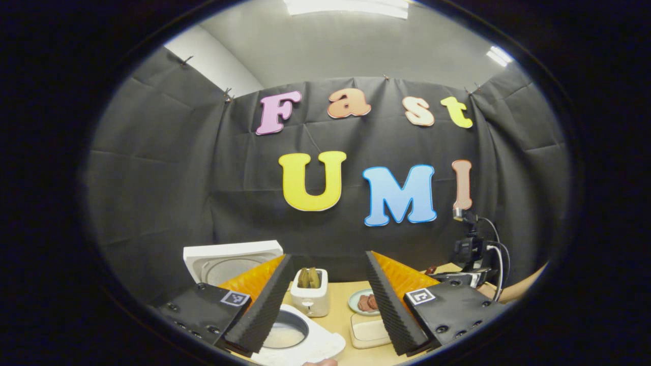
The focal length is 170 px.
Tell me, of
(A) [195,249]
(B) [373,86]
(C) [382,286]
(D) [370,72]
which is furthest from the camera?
(D) [370,72]

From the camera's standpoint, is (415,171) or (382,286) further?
(415,171)

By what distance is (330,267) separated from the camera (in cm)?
75.9

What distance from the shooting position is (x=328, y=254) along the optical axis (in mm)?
760

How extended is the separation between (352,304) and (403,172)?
0.743 meters

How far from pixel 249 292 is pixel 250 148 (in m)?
0.979

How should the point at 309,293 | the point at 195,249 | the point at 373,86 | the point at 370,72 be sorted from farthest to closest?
the point at 370,72, the point at 373,86, the point at 309,293, the point at 195,249

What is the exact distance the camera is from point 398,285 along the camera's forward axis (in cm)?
8.2

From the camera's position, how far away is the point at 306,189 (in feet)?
2.695

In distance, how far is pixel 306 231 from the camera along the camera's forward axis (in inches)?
30.49

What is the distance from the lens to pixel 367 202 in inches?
29.63

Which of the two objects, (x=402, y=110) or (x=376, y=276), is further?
(x=402, y=110)

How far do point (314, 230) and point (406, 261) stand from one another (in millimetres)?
543

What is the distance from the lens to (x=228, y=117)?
3.203 feet

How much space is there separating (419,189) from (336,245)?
0.521 metres

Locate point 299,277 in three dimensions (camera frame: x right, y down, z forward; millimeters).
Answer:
(-99, 391, 515)

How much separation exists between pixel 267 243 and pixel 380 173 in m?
0.611

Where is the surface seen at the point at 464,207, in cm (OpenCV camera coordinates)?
(76.8, 13.3, 65.3)

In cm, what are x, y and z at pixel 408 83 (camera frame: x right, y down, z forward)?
(56.4, -79.5, 79.4)

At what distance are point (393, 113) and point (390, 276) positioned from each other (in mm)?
950

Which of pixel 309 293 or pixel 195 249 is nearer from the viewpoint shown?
pixel 195 249

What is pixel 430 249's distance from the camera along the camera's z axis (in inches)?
27.71

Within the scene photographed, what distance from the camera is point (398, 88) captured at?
80.7 cm
